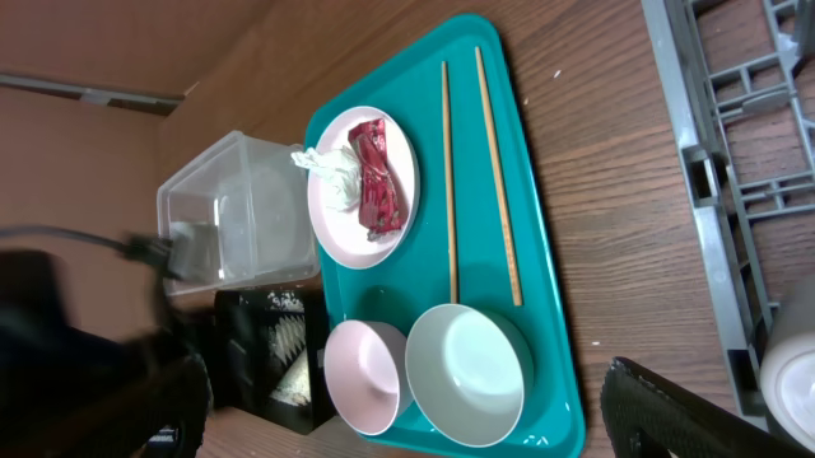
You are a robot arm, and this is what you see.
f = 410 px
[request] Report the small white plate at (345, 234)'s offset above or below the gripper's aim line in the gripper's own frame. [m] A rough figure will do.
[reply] 0.15 meters down
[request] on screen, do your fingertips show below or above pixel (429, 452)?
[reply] above
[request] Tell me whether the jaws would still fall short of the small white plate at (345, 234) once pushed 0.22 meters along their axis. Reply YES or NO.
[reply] YES
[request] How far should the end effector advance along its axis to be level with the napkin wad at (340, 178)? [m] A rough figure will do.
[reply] 0.38 meters
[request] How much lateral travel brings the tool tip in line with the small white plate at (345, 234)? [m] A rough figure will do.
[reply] 0.07 meters left
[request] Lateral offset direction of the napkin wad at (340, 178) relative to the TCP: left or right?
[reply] left
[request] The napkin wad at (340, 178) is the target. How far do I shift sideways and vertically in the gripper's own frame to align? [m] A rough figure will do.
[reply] 0.07 meters left / 0.07 meters down
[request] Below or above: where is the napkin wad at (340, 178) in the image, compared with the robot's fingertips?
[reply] above
